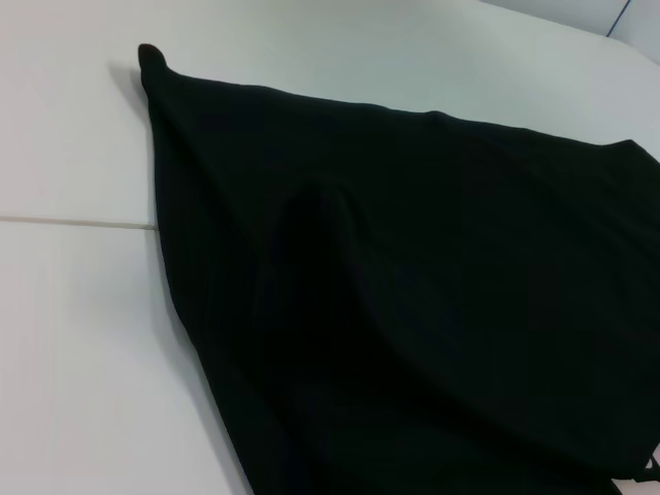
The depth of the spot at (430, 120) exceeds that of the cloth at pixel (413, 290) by 190 millimeters.
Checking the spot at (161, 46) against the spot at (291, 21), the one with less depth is the spot at (161, 46).
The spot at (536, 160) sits 535 millimeters from the camera.
